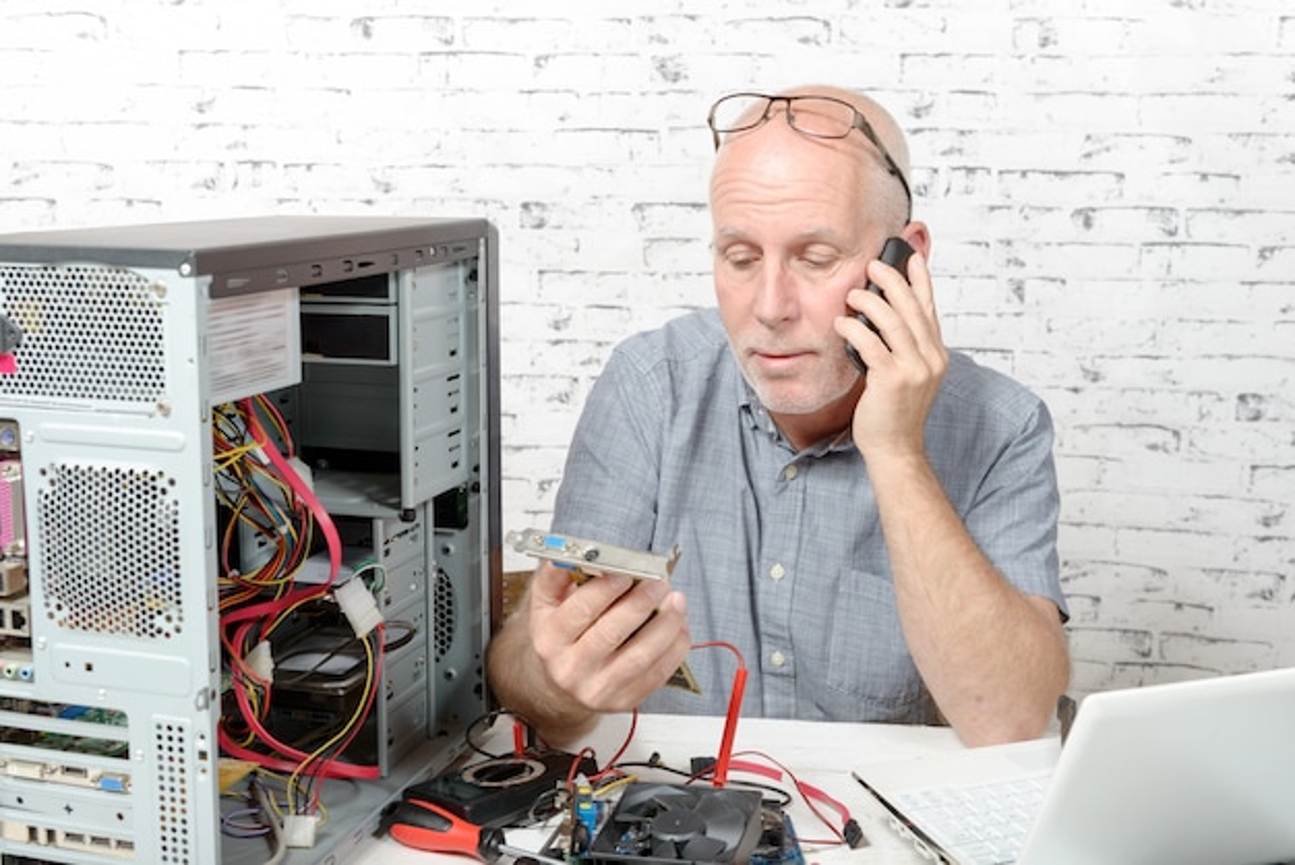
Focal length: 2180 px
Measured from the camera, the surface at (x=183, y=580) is four feet away.
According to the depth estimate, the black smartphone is five feet from the camera.
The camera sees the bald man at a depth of six feet.
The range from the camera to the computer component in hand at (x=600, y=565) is four feet.
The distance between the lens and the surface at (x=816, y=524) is six feet.
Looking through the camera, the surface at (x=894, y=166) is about six feet away.
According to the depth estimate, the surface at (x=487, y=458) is five feet from the camera.
